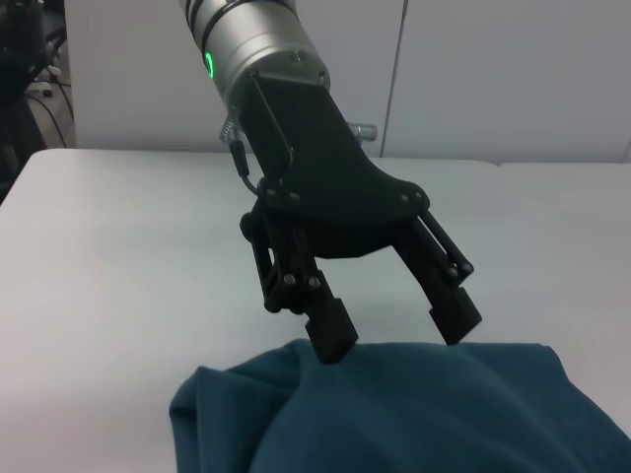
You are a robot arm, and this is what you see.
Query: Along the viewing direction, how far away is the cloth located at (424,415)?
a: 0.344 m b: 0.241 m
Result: a
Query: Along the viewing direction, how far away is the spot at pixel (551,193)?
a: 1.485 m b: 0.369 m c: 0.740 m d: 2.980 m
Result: c
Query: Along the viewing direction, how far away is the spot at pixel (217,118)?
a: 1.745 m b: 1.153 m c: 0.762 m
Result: c
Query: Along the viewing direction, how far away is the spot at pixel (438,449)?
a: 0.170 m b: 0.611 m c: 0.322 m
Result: c
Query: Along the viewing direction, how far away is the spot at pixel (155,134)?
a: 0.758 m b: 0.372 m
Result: a
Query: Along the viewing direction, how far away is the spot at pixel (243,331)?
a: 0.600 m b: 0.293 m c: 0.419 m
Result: c
